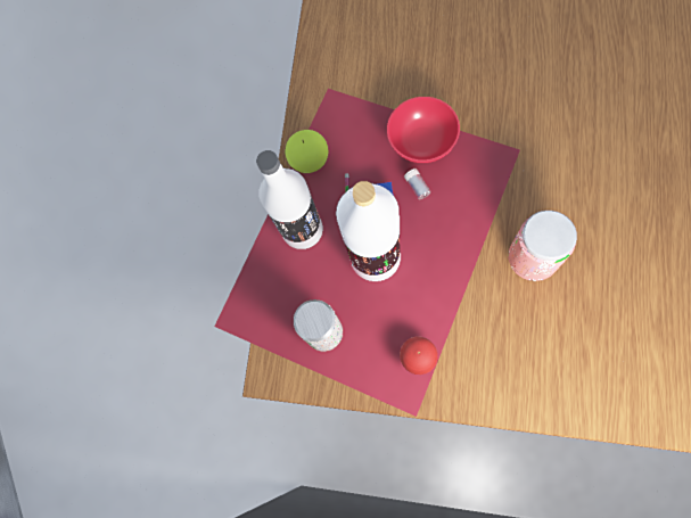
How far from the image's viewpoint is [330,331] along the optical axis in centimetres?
95.2

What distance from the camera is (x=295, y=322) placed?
95.9 centimetres

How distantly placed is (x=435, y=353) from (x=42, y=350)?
5.041ft

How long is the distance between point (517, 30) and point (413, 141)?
30.6 centimetres

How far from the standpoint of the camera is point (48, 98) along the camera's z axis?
2.279 m

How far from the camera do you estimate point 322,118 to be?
3.889ft

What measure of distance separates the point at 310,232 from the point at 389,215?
236mm

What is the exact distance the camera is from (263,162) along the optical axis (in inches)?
33.05

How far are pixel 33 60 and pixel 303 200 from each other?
6.333ft

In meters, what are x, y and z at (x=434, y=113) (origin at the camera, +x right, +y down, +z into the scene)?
(0.164, -0.269, 1.144)

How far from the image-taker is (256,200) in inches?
81.99

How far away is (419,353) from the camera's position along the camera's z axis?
986 millimetres

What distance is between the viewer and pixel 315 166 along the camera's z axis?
1113 mm

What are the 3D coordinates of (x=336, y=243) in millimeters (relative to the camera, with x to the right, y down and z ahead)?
(-17, -29, 1115)

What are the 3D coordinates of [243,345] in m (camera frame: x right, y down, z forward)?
(-0.325, 0.274, 1.953)

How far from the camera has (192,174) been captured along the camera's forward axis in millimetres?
2133

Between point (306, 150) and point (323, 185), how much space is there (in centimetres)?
8.3

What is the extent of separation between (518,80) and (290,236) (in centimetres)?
52.7
